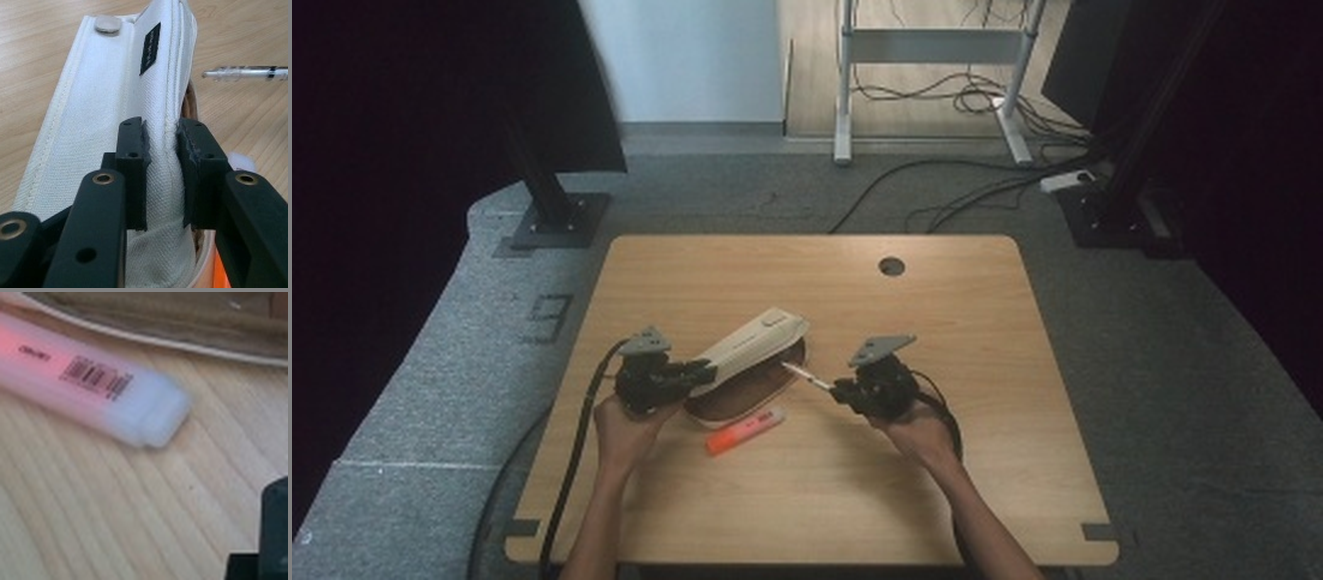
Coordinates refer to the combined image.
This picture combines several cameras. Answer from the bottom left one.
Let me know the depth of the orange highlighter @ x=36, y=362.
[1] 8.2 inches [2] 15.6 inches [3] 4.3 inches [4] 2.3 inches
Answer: [1]
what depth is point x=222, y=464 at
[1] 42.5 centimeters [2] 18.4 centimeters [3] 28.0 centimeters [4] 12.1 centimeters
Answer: [2]
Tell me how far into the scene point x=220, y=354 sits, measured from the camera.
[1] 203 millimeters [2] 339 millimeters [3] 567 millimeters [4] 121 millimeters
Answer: [1]
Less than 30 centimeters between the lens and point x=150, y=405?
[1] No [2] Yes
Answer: [2]
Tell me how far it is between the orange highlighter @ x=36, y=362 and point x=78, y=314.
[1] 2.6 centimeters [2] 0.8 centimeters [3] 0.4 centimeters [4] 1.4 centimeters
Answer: [1]
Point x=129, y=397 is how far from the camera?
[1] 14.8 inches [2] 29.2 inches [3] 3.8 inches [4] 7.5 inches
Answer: [4]
